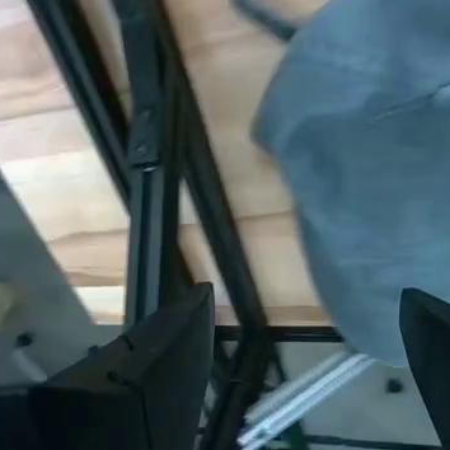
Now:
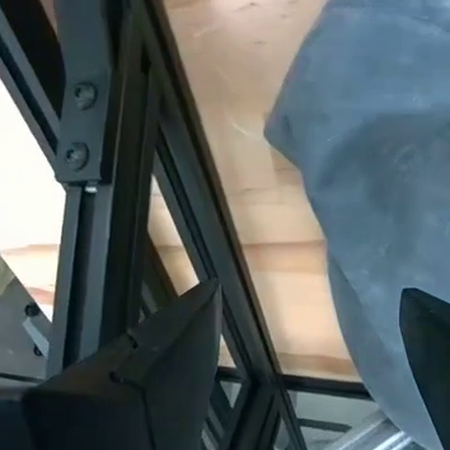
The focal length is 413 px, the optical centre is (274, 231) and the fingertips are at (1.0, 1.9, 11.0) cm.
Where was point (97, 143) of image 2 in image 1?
[154, 140]
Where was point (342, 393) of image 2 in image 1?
[318, 339]
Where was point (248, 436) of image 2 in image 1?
[240, 386]
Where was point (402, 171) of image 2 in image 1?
[334, 156]
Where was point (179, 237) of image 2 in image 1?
[196, 215]
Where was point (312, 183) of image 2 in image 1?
[285, 168]
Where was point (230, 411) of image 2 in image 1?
[228, 362]
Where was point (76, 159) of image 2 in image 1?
[142, 150]
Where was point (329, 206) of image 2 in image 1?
[298, 183]
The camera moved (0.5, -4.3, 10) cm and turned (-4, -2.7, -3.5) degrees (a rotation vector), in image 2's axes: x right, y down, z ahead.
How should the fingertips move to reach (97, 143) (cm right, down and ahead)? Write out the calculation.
Match in image 1: (154, 140)
Lens distortion: small
Without the rotation = (154, 140) rotated by (4, 2.7, 3.5) degrees = (179, 104)
Shift in x = 179 - 97 = 82 px
Pixels from centre = 179 - 274 = -95 px
Depth = (focal length · move right - pixels from centre · move ahead) / shift = (413 · 0.5 - (-95) · 10) / 82 = (206.5 - (-950)) / 82 = 1156.5 / 82 = 14.1 cm
Right of the camera = (x - centre x) · depth / focal length = (97 - 274) · 14.1 / 413 = -6.0 cm
Down from the camera = (y - centre y) · depth / focal length = (143 - 231) · 14.1 / 413 = -3.0 cm
Offset = (right, down, depth) - fingertips = (-6.0, -3.0, 14.1) - (1.0, 1.9, 11.0) = (-7.0, -4.9, 3.1) cm
Would closing now pinch that exact spot? no
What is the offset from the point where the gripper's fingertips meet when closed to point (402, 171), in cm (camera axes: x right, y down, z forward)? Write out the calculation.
Match in image 1: (334, 156)
Lens distortion: small
Without the rotation = (334, 156) rotated by (4, 2.7, 3.5) degrees = (361, 130)
Shift in x = 361 - 402 = -41 px
Pixels from centre = 361 - 274 = 87 px
Depth = (focal length · move right - pixels from centre · move ahead) / shift = (413 · 0.5 - 87 · 10) / (-41) = (206.5 - 870) / (-41) = -663.5 / (-41) = 16.2 cm
Right of the camera = (x - centre x) · depth / focal length = (402 - 274) · 16.2 / 413 = 5.0 cm
Down from the camera = (y - centre y) · depth / focal length = (171 - 231) · 16.2 / 413 = -2.4 cm
Offset = (right, down, depth) - fingertips = (5.0, -2.4, 16.2) - (1.0, 1.9, 11.0) = (4.0, -4.3, 5.2) cm
Would closing now pinch that exact spot? no
